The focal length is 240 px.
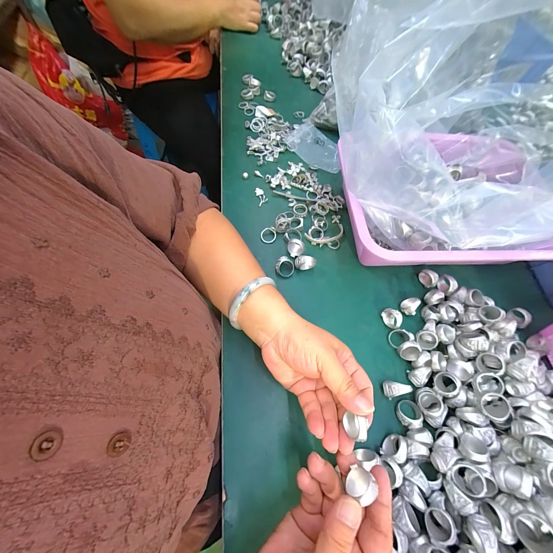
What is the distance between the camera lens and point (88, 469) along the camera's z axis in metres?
0.133

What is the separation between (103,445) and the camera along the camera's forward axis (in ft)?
0.462

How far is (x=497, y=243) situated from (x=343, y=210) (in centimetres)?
20.5

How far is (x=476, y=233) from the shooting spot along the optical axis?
311 mm

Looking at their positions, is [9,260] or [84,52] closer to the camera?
[9,260]

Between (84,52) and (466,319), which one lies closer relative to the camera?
(466,319)

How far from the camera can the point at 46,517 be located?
11.6cm

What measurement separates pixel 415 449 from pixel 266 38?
847 millimetres

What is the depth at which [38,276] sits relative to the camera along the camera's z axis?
13.1cm

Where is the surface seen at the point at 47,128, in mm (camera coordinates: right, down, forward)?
(-135, -87, 140)

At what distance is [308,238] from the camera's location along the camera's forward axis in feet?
1.182

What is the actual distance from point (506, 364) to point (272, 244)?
31.4cm

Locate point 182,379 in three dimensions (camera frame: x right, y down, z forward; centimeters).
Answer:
(-7.2, 7.9, 18.2)

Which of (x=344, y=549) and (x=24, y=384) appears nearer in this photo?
(x=24, y=384)

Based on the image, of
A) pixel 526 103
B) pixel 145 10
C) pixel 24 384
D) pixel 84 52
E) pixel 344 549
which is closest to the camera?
pixel 24 384

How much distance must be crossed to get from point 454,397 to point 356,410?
15.8 centimetres

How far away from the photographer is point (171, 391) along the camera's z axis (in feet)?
0.567

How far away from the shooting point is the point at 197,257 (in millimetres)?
274

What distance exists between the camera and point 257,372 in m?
0.283

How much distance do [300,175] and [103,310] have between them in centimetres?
36.1

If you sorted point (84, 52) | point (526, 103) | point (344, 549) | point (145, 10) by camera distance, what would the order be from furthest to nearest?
point (84, 52) > point (526, 103) > point (145, 10) > point (344, 549)

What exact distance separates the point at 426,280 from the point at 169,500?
15.05 inches

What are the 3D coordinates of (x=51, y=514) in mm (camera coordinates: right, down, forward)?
(-111, 117, 117)
